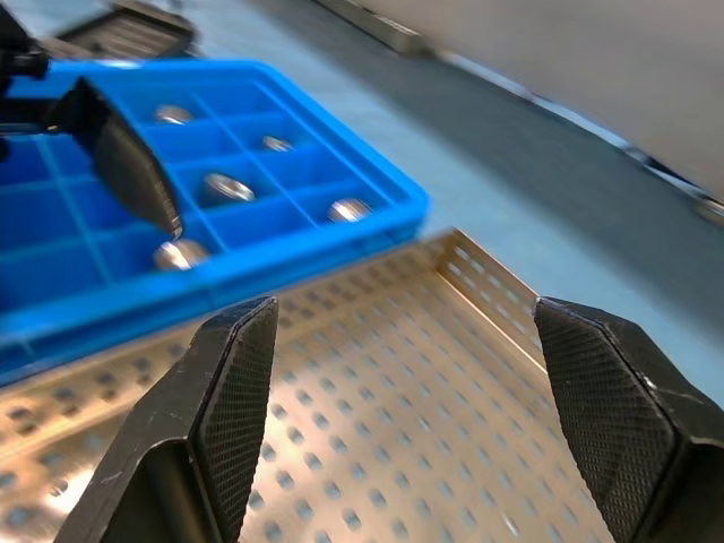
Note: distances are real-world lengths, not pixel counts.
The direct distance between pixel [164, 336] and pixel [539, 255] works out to 303mm.
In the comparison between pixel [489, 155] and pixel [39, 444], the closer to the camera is pixel [39, 444].
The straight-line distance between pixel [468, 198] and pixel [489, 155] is 109mm.
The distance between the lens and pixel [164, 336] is 186mm.
